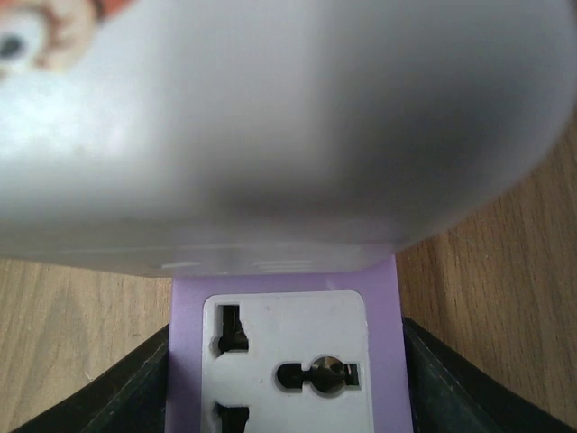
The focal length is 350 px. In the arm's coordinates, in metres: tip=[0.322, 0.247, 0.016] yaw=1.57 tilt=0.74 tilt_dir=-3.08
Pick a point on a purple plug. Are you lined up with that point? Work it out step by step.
Purple plug: at (285, 353)
Where the gripper would land if lowered straight down: (291, 339)
Error right in the picture ≈ 0.000 m
Error up in the picture ≈ -0.001 m
Picture right, in the arm's axes = (cos(yaw), sin(yaw)) = (cos(1.57), sin(1.57)) = (0.001, 1.000)
Picture up, in the arm's axes = (-sin(yaw), cos(yaw)) = (-1.000, 0.001)
Move = error right × picture right + error up × picture up = 0.000 × (0.001, 1.000) + (-0.001) × (-1.000, 0.001) = (0.001, 0.000) m
Target = tip + move = (0.322, 0.247) + (0.001, 0.000) = (0.323, 0.247) m
Length of the move = √(0.001² + 0.000²) = 0.001 m
Lined up (within 0.02 m)? 0.001 < 0.02, so yes
